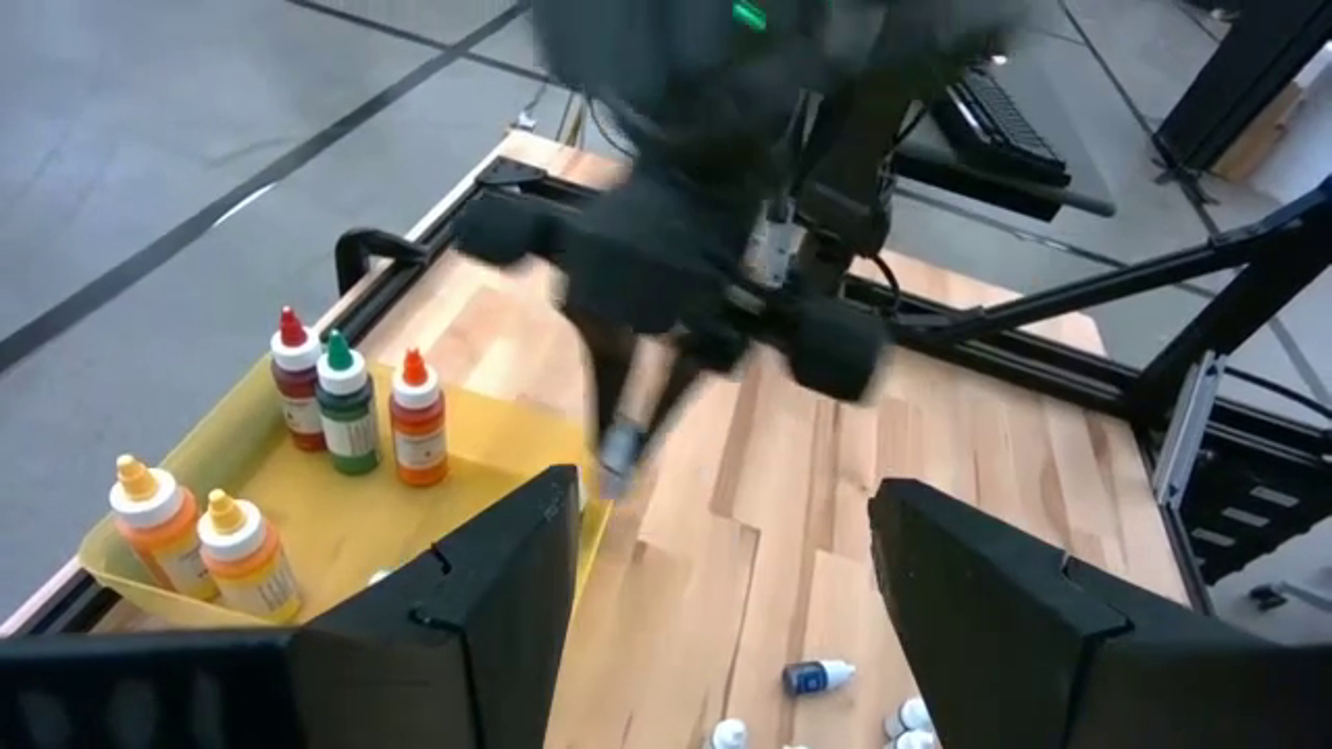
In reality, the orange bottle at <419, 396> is 1.2 inches wide.
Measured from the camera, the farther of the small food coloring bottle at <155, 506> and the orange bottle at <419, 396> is the orange bottle.
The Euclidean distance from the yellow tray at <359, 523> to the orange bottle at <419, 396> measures 4.2 inches.
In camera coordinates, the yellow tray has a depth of 17.8 inches.
